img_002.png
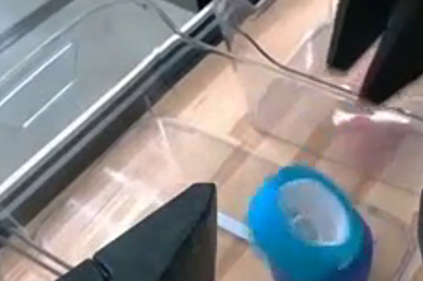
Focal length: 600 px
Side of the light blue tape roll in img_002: right.
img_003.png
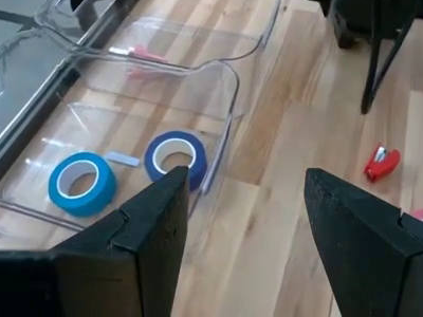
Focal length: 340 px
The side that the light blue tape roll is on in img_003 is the left.
